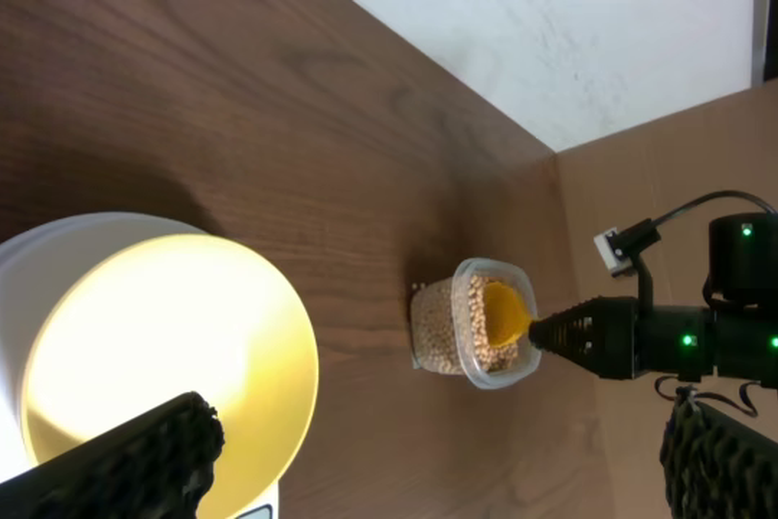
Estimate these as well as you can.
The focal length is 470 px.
**Question:** gripper to the small yellow scoop at pixel column 509, row 319: go left or go right?
**Answer:** Right

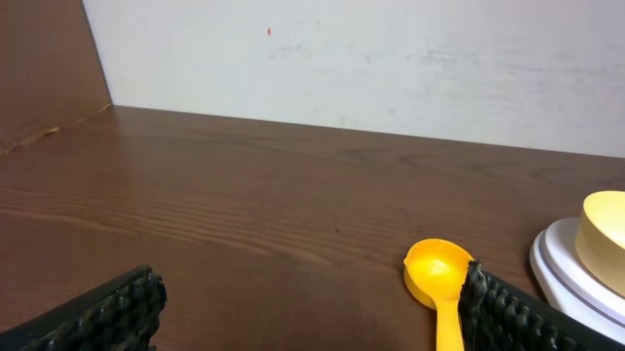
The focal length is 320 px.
**Question:** gripper to the yellow scoop at pixel column 437, row 259: go left or go right?
**Answer:** Right

